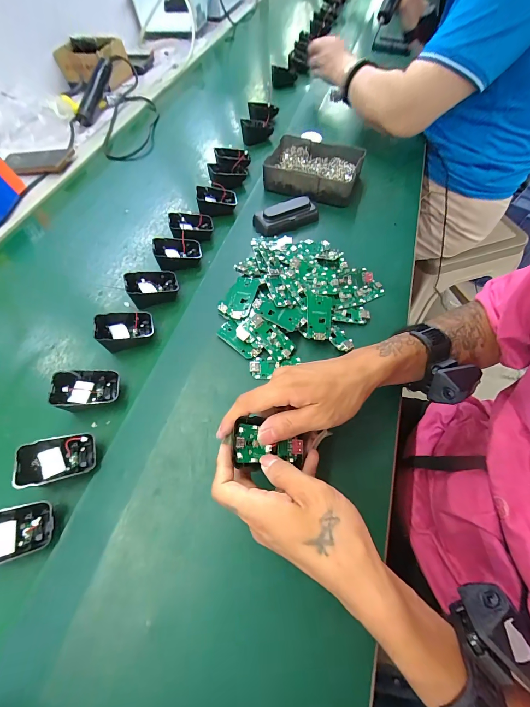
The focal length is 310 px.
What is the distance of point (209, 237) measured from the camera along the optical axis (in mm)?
507

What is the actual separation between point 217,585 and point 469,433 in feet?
1.23

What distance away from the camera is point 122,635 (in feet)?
0.84

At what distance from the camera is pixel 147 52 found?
1000mm

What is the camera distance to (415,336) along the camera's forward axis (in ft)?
1.07

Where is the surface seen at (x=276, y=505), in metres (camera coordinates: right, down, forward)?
(0.008, 0.108, 0.219)

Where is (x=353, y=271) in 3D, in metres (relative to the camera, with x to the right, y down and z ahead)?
(0.127, -0.117, 0.438)

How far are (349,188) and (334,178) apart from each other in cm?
3.8

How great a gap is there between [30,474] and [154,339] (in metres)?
0.20

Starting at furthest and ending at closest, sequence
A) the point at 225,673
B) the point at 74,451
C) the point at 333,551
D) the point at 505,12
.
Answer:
the point at 505,12
the point at 74,451
the point at 225,673
the point at 333,551

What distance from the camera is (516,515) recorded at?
0.33 meters

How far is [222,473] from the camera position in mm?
246

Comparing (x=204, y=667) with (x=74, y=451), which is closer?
(x=204, y=667)

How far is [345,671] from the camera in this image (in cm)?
23.9

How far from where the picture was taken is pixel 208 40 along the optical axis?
1.02 meters

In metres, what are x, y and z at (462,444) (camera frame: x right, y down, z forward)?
(0.276, 0.127, 0.429)

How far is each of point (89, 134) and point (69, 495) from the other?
0.82 metres

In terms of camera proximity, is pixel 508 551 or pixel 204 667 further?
pixel 508 551

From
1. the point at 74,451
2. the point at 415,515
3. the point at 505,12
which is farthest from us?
the point at 505,12

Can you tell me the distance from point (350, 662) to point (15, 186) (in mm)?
855

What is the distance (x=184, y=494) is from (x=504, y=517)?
34.8 centimetres

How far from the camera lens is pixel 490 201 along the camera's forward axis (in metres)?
0.71

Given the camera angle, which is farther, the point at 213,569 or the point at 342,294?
the point at 342,294
